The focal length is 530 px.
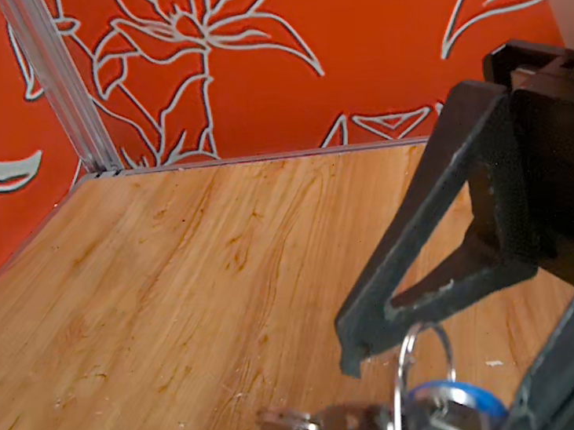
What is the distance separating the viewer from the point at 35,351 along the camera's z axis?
21.94 inches

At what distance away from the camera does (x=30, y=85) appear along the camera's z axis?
2.486ft

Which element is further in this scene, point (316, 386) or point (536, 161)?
point (316, 386)

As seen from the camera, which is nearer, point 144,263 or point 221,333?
point 221,333

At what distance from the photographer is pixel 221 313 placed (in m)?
0.516

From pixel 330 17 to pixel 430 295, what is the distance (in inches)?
21.86

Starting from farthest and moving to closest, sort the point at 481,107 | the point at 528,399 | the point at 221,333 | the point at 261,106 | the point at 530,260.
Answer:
1. the point at 261,106
2. the point at 221,333
3. the point at 530,260
4. the point at 481,107
5. the point at 528,399

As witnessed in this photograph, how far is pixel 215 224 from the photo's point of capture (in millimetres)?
623

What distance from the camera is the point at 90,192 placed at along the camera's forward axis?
29.87 inches

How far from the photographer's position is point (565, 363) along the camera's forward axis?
9.8 centimetres

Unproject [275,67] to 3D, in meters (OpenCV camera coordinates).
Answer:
(-0.012, -0.188, 0.707)

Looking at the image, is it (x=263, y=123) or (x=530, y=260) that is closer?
(x=530, y=260)

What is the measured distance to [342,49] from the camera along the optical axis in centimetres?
66.7

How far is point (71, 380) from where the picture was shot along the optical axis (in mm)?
515

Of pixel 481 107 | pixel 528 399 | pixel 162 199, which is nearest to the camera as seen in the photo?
pixel 528 399

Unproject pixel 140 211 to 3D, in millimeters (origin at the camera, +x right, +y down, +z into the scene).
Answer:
(-167, -10, 688)

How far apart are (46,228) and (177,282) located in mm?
240

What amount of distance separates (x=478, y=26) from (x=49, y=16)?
0.561 metres

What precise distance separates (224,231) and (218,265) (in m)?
0.050

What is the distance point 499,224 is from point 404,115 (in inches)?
22.37

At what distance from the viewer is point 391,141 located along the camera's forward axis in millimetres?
731

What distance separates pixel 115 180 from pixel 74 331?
0.832 ft

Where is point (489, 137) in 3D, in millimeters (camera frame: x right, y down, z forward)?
(59, -21, 144)
